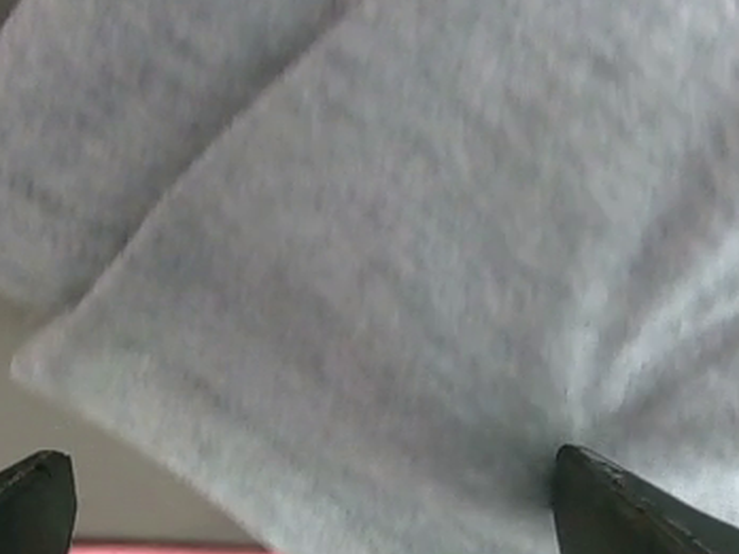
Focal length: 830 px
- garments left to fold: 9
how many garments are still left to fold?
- 9 garments
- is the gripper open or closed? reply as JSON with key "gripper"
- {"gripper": "open"}
- Out of the surface at x=629, y=508 and the surface at x=342, y=395, which is closer in?
- the surface at x=629, y=508
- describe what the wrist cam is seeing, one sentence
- A close-up of soft grey fabric with some folds lying on a beige surface, with dark gripper fingers at the lower corners and a strip of red or pink along the bottom edge.
